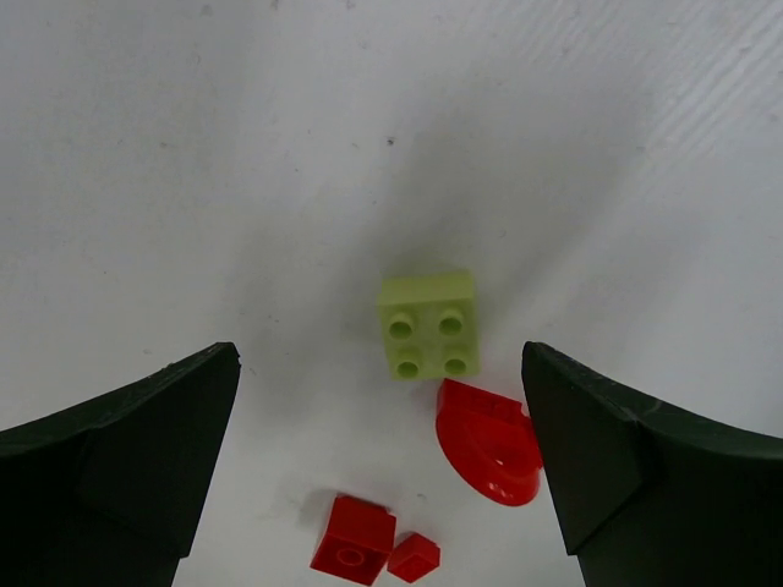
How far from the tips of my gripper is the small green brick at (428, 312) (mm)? 21 millimetres
